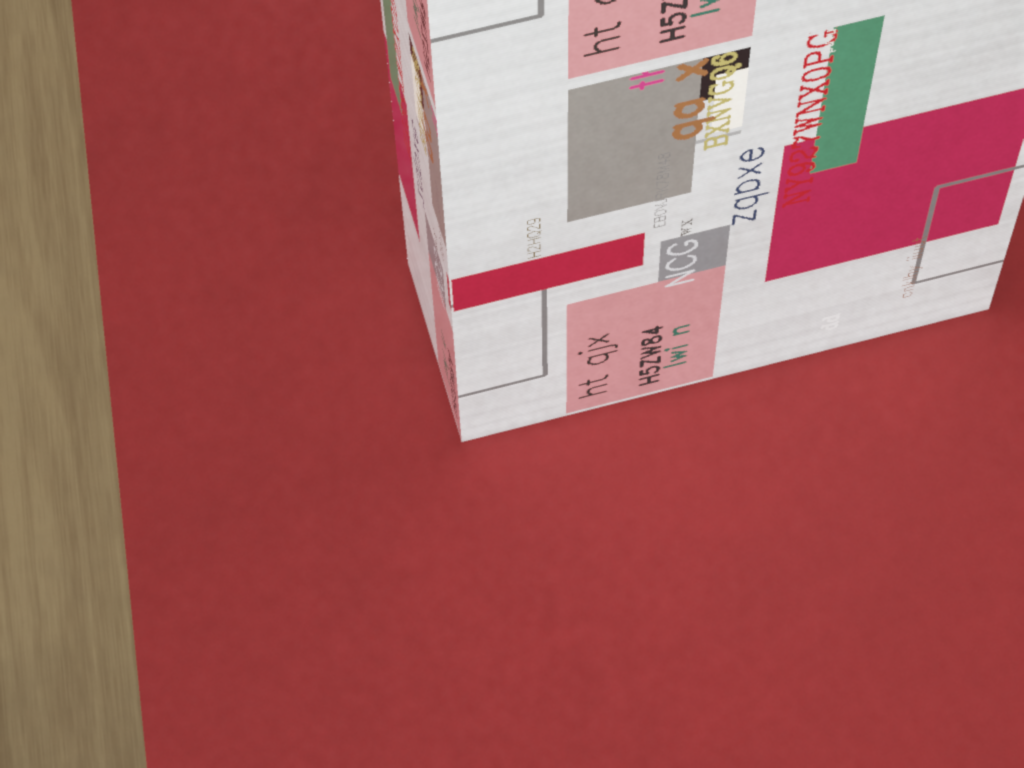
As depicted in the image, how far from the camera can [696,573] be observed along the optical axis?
38.2 cm

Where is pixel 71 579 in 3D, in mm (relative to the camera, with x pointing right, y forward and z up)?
(-275, 1492, -122)

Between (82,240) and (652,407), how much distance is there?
1.260m

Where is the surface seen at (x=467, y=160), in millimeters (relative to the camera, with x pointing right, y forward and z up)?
(-6, 323, 30)

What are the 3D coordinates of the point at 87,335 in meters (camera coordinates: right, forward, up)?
(-0.280, 1.577, 0.032)

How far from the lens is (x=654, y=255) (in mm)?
359

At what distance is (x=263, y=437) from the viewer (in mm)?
395

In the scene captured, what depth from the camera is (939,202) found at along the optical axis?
368mm

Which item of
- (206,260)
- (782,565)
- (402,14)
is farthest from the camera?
(206,260)

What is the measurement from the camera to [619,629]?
37.8 centimetres

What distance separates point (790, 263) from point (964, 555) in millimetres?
56

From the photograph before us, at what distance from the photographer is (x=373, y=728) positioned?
37.0 centimetres

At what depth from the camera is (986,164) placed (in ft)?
1.188

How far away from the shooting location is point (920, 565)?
38.2cm

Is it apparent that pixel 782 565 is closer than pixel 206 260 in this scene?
Yes

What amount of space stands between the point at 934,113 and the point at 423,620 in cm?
11.2

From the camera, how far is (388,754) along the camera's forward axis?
1.208 ft

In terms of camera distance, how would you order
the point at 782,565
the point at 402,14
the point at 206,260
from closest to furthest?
the point at 402,14 < the point at 782,565 < the point at 206,260

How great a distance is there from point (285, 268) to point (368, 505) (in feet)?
0.158

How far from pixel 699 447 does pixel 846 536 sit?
0.028m

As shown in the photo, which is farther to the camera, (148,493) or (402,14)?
(148,493)

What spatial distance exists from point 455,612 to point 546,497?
0.025 meters
